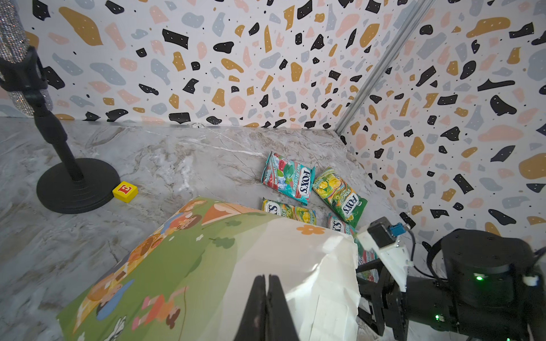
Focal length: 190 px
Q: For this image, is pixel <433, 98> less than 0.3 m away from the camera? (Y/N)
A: N
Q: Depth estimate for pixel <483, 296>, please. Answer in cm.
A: about 20.2 cm
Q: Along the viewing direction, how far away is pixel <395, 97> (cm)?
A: about 69.0 cm
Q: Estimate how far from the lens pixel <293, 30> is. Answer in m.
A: about 0.511 m
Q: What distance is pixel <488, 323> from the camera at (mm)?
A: about 214 mm
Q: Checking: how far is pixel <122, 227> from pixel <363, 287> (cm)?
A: about 42.1 cm
